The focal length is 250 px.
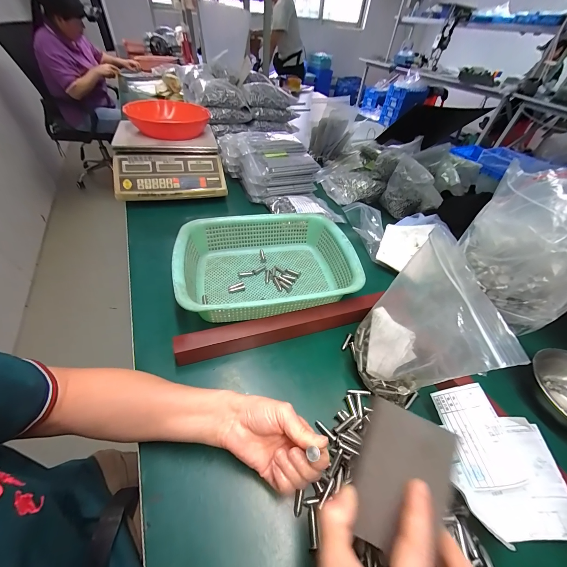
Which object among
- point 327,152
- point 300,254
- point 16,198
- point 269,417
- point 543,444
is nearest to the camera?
point 269,417

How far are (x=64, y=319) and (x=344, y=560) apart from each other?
2255 millimetres

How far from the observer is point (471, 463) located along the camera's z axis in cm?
28.0

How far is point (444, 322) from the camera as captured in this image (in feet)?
0.777

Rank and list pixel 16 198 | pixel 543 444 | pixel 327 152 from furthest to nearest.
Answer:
pixel 16 198
pixel 327 152
pixel 543 444

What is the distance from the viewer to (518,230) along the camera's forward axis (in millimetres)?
301

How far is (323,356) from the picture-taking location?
0.390 m

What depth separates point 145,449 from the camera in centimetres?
27.3

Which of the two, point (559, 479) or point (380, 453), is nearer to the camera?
point (380, 453)

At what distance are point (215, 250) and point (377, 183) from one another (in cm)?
51.9

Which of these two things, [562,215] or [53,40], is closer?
[562,215]

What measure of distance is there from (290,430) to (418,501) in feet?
0.356

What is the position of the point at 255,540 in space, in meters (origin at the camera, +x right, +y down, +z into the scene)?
(-0.027, 0.247, 0.239)

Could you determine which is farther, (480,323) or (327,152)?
(327,152)

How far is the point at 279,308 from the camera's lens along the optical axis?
389 millimetres

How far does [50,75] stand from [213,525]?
2.059 m

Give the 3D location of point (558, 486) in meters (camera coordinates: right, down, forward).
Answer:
(0.286, 0.212, 0.259)

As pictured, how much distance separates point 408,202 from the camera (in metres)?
0.664

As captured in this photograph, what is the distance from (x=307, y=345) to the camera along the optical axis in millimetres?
397

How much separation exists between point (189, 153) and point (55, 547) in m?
0.697

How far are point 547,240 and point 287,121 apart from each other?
3.080 feet

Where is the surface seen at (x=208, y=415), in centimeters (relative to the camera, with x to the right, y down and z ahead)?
(-7.8, 13.9, 26.1)

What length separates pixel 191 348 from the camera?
32.9 centimetres
